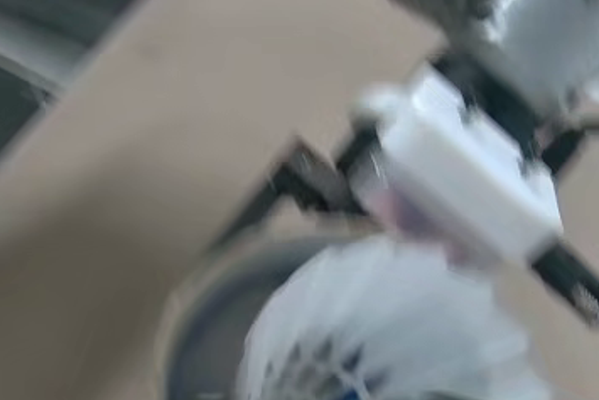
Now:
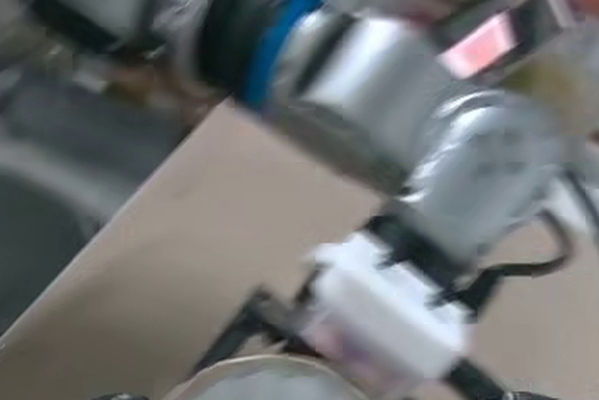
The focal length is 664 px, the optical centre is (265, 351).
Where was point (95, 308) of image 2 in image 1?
[66, 177]
